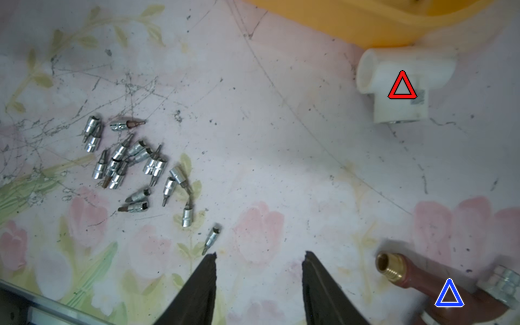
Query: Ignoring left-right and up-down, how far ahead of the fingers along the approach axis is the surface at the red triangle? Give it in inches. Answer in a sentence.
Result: Counting only the direction the gripper points, the surface at the red triangle is ahead of the jaw tips by 3.5 in.
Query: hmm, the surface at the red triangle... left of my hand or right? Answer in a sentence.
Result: In this image, the surface at the red triangle sits on the gripper's right.
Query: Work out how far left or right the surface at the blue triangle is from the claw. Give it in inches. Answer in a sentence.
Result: Compared with the fingertips, the surface at the blue triangle sits off to the side by 6.8 in right.
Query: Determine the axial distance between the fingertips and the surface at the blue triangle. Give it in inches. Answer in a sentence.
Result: The approach depth from the fingertips to the surface at the blue triangle is about 1.4 in.
